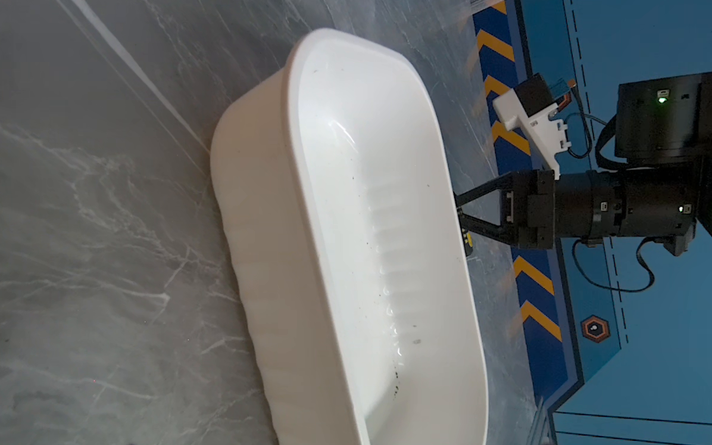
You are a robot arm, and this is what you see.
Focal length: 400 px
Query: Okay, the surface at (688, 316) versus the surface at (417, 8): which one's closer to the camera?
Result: the surface at (417, 8)
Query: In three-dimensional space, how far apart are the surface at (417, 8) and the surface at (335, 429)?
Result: approx. 18.0 inches
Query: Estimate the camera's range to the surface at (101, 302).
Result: approx. 5.6 inches
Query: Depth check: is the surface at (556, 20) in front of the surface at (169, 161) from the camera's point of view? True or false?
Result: false
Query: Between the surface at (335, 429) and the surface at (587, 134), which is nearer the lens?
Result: the surface at (335, 429)
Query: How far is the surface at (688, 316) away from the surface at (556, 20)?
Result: approx. 20.2 inches
